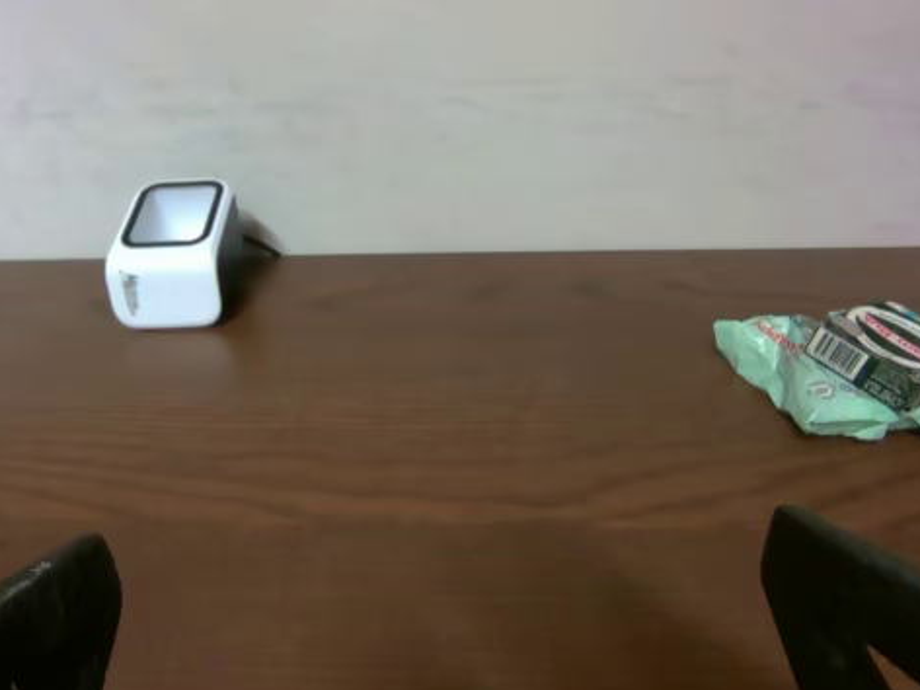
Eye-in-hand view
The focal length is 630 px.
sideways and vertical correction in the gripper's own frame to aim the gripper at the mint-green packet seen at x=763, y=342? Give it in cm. right: 21.4 cm, down: 9.2 cm
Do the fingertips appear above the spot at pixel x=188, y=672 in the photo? yes
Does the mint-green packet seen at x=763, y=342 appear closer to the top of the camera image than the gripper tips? yes
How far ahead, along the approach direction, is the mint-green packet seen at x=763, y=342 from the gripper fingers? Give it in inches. 11.7 in
